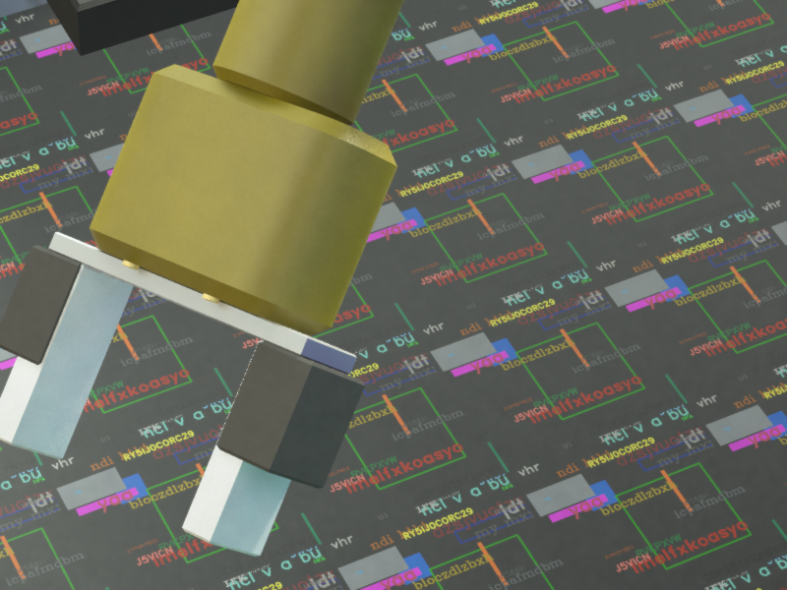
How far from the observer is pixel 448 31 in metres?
2.509

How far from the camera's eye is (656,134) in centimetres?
242.9

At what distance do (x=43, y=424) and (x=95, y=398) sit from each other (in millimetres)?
1381

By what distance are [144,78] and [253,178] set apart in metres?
1.685

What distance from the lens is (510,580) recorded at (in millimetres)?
2104

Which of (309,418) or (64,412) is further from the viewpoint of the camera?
(64,412)

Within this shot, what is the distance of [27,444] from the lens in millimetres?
835

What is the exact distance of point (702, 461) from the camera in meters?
2.186

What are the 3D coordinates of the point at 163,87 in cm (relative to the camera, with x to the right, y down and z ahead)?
(-6.8, -6.1, 81.9)

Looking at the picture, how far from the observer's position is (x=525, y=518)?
84.39 inches

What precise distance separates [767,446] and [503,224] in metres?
0.312

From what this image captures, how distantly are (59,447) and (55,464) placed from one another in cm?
133.3

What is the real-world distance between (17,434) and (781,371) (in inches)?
58.40

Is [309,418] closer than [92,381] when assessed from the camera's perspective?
Yes

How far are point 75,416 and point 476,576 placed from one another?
1281mm

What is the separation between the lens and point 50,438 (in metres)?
0.841

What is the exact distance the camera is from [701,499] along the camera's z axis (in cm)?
216.1

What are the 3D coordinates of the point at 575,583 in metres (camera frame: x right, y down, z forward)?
(0.138, 0.219, 2.104)

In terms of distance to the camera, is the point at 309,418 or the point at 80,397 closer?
the point at 309,418

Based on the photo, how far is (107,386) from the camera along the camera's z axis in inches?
87.41

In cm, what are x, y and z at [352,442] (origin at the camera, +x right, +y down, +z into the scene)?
(-3.2, 11.6, 218.9)
